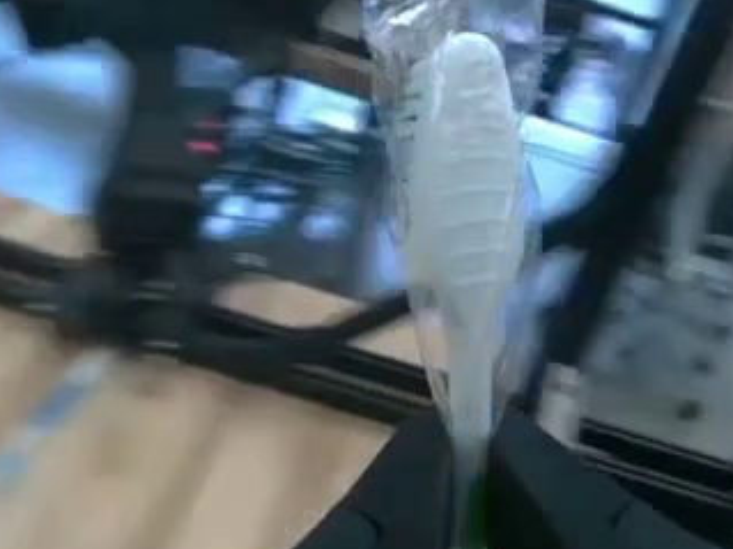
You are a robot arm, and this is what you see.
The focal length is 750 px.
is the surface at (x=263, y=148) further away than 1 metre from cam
yes
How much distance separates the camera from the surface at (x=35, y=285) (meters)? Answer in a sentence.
I'd say 0.656 metres.
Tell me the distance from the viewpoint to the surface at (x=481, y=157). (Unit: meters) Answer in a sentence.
Its depth is about 0.101 metres.
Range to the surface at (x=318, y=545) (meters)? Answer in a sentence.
I'd estimate 0.065 metres.
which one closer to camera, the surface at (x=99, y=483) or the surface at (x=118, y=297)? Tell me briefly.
The surface at (x=99, y=483), I think.
